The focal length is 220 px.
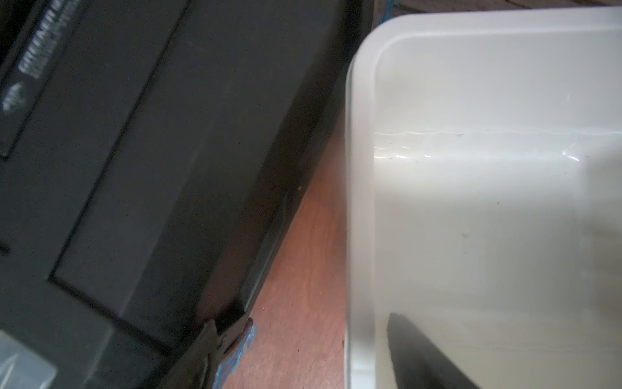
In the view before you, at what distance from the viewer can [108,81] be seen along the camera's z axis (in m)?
0.088

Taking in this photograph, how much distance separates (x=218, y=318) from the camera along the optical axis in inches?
4.56

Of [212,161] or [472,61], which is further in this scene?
[472,61]

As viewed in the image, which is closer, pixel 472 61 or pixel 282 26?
pixel 282 26

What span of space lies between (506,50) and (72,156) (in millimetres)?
209

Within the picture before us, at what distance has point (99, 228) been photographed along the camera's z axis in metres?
0.082

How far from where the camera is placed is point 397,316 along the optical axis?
23.5 cm

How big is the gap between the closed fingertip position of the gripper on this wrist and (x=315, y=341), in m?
0.175

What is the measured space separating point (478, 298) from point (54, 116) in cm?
34.2

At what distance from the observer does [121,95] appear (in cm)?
8.7

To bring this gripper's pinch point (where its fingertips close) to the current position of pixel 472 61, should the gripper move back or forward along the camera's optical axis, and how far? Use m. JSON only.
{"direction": "forward", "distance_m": 0.027}

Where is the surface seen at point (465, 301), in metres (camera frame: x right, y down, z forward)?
(0.169, 0.100, 0.230)

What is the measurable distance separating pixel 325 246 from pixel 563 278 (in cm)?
24.8

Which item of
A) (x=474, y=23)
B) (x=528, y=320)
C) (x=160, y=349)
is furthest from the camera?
(x=528, y=320)

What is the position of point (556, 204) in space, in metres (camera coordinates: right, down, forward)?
(0.270, 0.003, 0.234)

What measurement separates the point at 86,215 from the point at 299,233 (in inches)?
7.33

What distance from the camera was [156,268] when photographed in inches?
3.30

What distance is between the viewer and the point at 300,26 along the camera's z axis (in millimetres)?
97

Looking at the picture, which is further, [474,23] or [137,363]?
[474,23]

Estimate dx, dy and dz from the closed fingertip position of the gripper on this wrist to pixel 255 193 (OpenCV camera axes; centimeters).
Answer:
(-2.3, -5.3, 0.2)

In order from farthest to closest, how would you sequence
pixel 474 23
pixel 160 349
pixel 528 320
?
pixel 528 320
pixel 474 23
pixel 160 349

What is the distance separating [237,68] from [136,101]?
43 mm

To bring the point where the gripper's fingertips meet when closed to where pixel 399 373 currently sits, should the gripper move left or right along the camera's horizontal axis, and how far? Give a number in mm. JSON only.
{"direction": "right", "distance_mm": 36}

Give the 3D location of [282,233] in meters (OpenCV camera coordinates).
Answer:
(-0.016, 0.021, 0.148)

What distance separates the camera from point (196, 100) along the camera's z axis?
0.092 m

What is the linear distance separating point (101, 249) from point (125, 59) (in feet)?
0.235

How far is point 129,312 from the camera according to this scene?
0.080 meters
